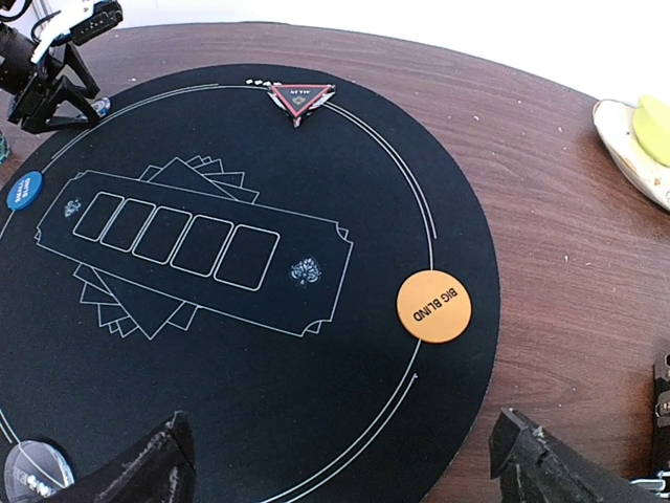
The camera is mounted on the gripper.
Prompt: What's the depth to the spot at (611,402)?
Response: 0.184 meters

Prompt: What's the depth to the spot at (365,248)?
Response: 0.241 meters

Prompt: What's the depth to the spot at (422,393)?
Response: 0.190 meters

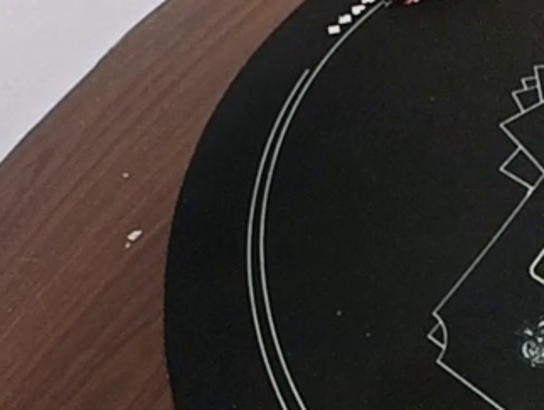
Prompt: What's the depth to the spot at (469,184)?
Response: 0.237 meters

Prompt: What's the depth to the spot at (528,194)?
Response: 0.223 meters

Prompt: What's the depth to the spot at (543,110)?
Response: 0.243 meters

